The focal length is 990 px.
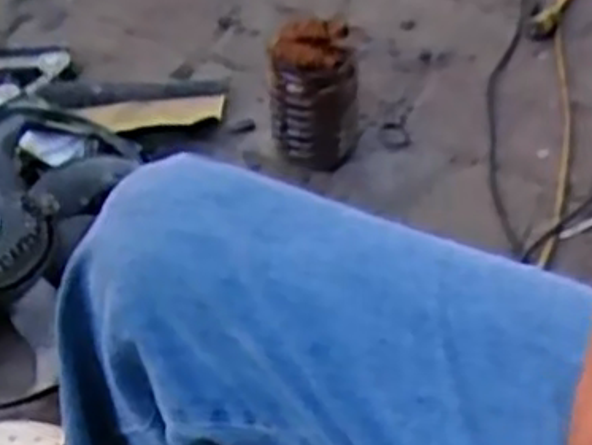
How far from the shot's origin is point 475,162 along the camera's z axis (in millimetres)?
1157

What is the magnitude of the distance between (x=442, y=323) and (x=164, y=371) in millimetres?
148

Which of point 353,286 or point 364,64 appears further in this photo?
point 364,64

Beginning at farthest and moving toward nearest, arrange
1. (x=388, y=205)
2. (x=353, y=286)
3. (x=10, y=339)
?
(x=388, y=205) > (x=10, y=339) > (x=353, y=286)

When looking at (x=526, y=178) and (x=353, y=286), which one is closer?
(x=353, y=286)

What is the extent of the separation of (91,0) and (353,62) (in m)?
0.455

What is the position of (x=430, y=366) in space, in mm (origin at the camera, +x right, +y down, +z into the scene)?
(64, 68, 466)

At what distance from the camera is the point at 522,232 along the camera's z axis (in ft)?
3.645

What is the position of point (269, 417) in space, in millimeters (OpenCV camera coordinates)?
(-14, 99, 509)

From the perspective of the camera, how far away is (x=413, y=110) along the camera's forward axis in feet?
3.972

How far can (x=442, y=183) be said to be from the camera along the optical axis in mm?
1137

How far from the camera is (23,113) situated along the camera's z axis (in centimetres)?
117.2

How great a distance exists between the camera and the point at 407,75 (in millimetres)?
1250

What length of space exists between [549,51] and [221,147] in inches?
16.96

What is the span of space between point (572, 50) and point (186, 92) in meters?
0.485

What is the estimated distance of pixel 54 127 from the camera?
117.6 centimetres

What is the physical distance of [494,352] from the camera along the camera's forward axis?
463 millimetres

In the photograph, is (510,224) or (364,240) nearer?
(364,240)

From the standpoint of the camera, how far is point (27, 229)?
1.018 meters

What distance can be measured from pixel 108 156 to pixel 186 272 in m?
0.651

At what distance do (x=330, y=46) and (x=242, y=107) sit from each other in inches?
7.01

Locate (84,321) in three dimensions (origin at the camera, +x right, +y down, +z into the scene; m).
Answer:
(-0.122, 0.057, 0.585)

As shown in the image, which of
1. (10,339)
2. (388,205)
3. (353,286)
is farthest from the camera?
(388,205)
